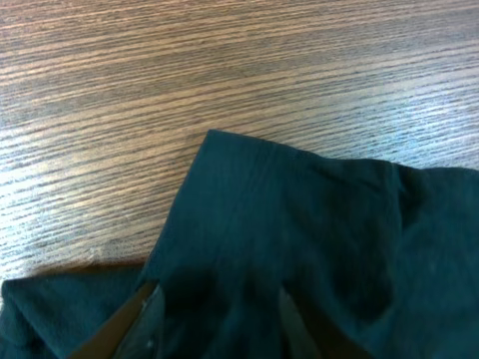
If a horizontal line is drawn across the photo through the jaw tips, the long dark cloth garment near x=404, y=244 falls above it.
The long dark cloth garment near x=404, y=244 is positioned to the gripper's right.
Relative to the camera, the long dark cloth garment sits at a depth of 14 centimeters.
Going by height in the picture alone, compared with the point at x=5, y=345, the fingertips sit higher.
